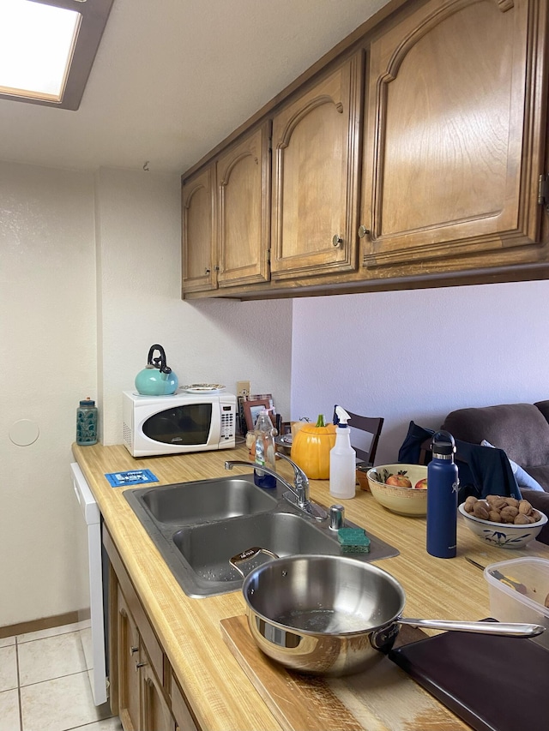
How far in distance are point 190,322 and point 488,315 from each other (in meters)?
2.32

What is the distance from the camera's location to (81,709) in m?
2.05

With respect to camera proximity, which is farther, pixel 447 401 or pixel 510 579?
pixel 447 401

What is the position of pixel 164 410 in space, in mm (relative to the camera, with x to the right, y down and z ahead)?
(-464, 192, 2219)

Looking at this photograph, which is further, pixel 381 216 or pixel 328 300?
pixel 328 300

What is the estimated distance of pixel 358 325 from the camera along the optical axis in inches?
130

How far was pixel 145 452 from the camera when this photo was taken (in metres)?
2.21

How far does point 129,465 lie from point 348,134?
150cm

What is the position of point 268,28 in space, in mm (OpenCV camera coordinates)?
(-15, -808, 1262)

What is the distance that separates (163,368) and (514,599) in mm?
1672

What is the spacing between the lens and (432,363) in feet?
11.8

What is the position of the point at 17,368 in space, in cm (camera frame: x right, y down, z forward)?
(-117, 2, 241)

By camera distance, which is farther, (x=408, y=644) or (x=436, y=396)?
(x=436, y=396)

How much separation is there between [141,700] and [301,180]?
4.99 feet

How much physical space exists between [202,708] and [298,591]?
317 mm

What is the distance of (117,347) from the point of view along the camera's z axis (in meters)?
2.45

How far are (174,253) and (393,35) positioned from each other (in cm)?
158

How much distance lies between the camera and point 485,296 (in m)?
3.78

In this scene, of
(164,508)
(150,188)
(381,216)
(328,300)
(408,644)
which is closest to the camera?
(408,644)

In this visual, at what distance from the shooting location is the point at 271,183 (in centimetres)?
168

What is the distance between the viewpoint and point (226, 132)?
192 centimetres

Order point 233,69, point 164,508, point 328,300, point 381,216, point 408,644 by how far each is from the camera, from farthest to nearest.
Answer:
point 328,300 > point 164,508 > point 233,69 > point 381,216 > point 408,644

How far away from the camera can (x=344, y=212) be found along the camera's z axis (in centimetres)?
133
